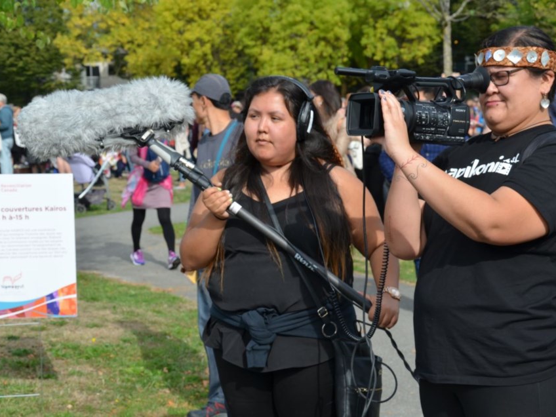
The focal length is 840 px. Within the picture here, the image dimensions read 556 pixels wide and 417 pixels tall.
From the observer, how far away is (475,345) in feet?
8.49

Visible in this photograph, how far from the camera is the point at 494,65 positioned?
2.65 m

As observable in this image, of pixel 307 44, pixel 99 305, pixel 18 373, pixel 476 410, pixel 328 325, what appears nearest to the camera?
pixel 476 410

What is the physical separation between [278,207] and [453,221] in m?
1.14

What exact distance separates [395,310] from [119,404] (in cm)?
273

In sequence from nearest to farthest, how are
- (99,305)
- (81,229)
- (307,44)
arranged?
(99,305)
(81,229)
(307,44)

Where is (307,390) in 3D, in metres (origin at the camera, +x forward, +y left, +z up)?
(3.36, -0.12, -0.73)

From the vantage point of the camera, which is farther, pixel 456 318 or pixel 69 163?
pixel 69 163

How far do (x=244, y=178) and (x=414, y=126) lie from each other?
1109mm

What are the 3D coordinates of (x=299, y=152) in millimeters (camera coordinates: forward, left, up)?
(3558, -93, 238)

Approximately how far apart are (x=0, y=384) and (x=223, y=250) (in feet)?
9.89

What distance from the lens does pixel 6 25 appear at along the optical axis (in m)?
6.96

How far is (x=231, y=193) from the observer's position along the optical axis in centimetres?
345

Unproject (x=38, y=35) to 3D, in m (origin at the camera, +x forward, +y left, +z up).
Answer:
(7.71, 2.20, 1.59)

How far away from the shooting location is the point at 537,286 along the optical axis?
255cm

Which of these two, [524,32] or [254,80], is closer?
[524,32]

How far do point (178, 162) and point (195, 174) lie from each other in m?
0.11

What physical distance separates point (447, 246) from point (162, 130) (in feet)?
4.89

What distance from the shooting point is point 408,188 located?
2770mm

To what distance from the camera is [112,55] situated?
59.5 m

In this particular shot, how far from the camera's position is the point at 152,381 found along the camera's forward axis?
592 centimetres

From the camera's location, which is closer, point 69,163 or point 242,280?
point 242,280

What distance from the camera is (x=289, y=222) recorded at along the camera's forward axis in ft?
11.3
